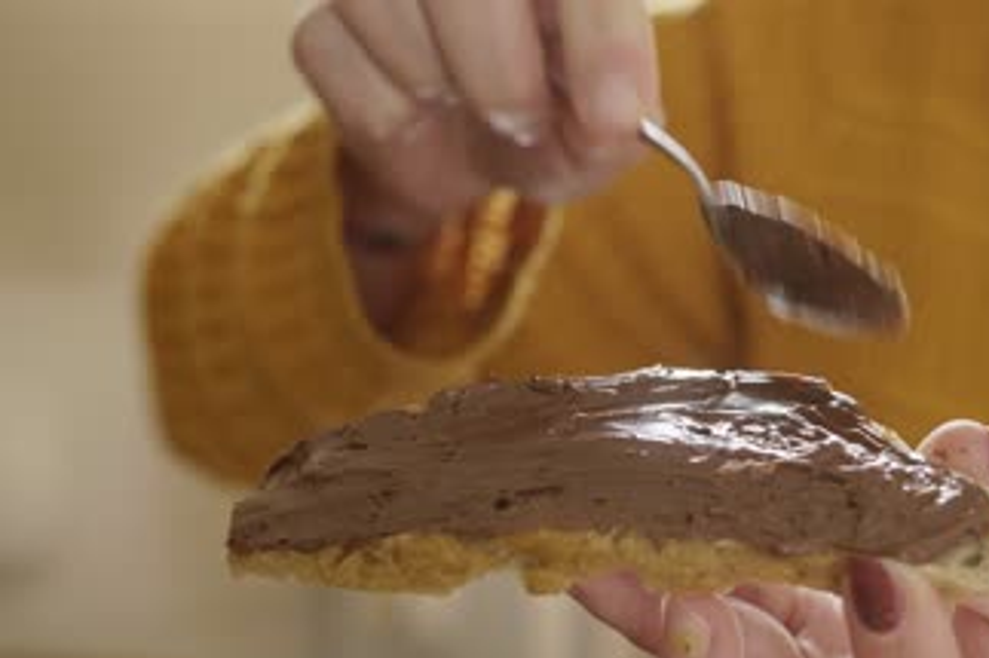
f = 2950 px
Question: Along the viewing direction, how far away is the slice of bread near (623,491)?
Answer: 0.530m

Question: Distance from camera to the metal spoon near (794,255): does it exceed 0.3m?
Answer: yep

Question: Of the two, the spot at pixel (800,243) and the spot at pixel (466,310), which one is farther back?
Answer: the spot at pixel (466,310)

